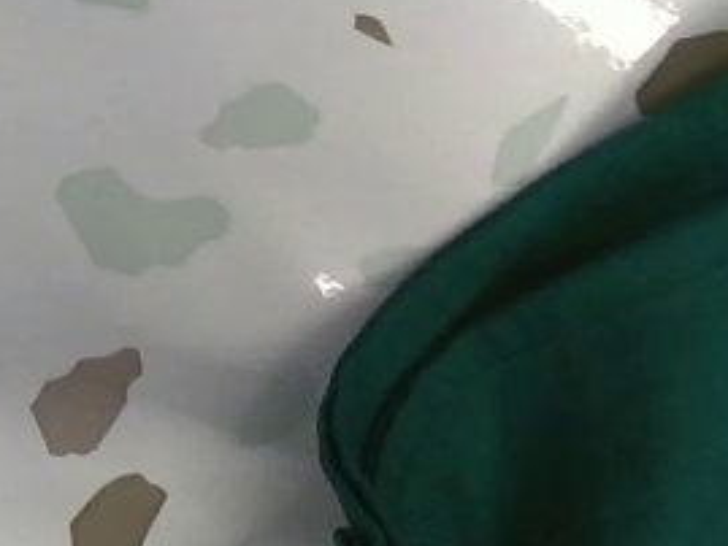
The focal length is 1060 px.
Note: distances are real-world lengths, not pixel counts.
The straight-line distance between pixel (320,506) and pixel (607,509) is 5 centimeters.
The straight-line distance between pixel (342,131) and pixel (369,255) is 2 centimeters.
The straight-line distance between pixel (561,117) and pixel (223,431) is 7 centimeters.
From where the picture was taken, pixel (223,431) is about 16 centimeters away.
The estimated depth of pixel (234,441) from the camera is 17 centimeters.
